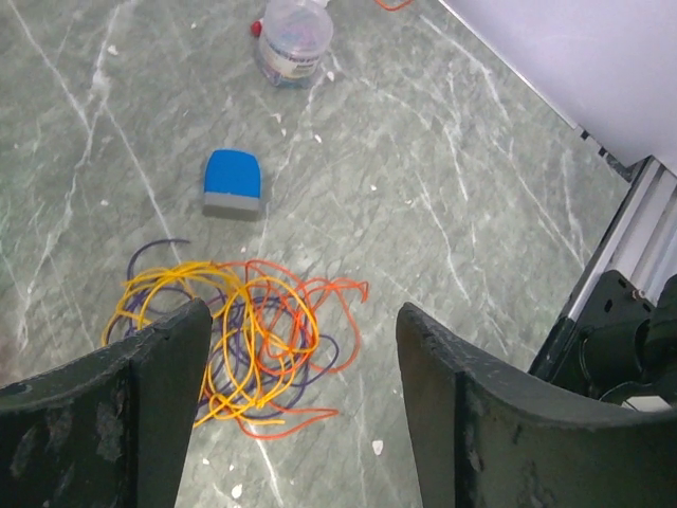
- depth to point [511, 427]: 6.2cm.
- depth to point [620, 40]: 50.6cm.
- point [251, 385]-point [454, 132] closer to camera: Point [251, 385].
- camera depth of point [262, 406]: 32.4cm.
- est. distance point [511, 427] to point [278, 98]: 39.9cm.
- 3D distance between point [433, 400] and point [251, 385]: 24.6cm.
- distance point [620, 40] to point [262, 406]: 52.9cm.
